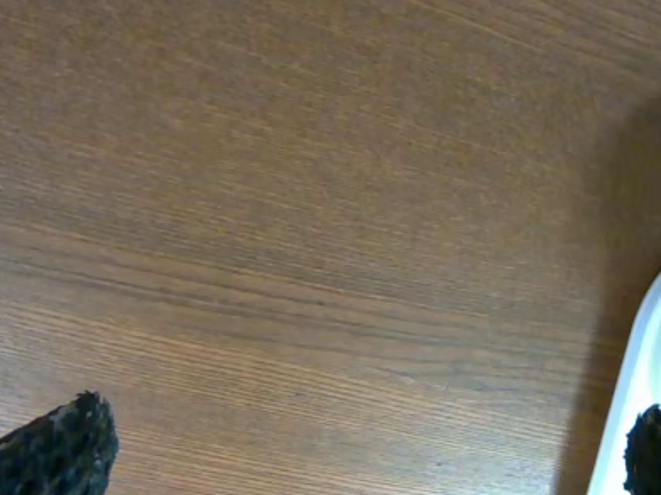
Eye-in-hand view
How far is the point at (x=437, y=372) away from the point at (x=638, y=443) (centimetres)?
18.0

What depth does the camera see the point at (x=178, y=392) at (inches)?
10.1

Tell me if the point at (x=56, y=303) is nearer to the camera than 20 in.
Yes.

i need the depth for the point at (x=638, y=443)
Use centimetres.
8.9

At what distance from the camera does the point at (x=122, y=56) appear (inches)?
9.5

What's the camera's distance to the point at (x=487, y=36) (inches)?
10.0

